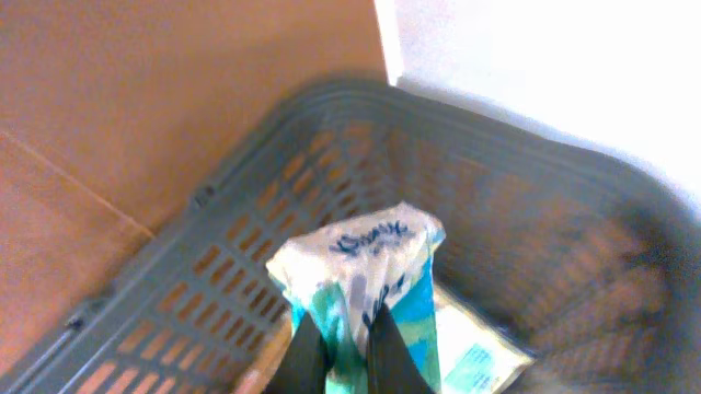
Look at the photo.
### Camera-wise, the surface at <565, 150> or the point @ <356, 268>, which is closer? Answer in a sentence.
The point @ <356, 268> is the nearer one.

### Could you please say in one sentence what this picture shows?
A dark gripper is holding a white and teal packet with dark lettering over a dark plastic basket.

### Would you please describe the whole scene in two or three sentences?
A dark gripper reaches up from the bottom of the view, with a crinkled white and teal packet at its tips. Behind it is a dark grey basket with slotted sides, with a pale item lying inside. The surroundings are blurry, with a brown surface on the left and a bright white area at the upper right.

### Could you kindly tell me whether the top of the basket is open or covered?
Open at the top.

